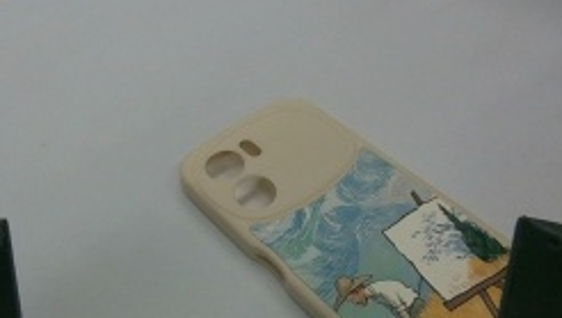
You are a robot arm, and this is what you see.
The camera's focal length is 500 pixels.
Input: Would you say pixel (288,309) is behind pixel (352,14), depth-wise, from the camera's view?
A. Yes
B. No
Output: B
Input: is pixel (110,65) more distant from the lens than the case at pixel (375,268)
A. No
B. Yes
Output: B
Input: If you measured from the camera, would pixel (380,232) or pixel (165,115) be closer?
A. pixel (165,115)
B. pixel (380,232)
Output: B
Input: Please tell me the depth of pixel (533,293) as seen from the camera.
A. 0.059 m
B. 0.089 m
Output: B
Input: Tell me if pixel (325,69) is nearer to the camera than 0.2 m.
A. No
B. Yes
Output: A
